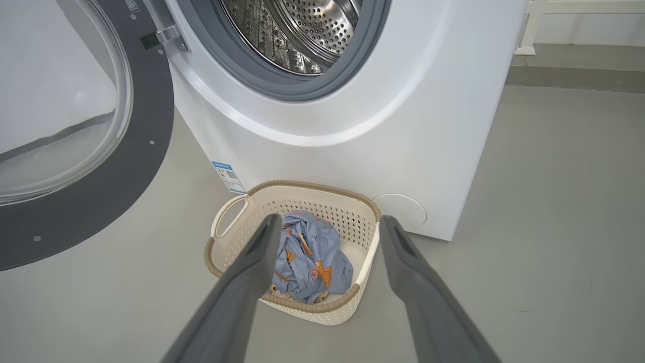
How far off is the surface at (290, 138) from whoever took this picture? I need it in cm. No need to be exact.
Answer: 45 centimetres
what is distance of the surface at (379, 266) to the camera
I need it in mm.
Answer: 469 millimetres
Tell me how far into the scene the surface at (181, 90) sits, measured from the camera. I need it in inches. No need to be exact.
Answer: 19 inches
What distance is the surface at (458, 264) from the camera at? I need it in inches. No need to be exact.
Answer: 18 inches
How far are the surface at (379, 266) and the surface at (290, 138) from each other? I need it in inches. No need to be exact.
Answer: 11 inches
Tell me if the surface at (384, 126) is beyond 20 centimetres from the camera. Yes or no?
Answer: Yes
